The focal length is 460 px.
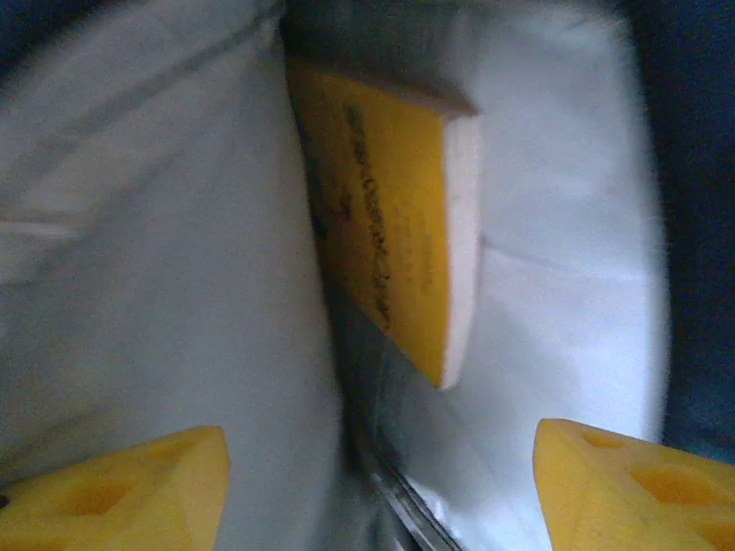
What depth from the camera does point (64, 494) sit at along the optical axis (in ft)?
0.223

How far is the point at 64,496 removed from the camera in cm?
6.8

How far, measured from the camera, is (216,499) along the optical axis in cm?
8.9

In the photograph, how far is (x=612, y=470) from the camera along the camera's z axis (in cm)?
6.8

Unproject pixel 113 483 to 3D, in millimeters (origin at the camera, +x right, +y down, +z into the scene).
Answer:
(-40, 32, 71)

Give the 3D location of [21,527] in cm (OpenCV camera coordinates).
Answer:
(-4.6, 3.3, 5.9)

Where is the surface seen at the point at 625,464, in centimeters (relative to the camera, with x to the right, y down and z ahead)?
(4.0, 2.9, 7.0)

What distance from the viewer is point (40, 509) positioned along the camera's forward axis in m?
0.063

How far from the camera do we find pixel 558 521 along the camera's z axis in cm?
8.3

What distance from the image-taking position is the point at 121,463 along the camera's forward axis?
0.244 ft

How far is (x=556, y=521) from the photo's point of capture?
0.273 feet

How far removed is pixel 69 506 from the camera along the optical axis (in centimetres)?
6.8
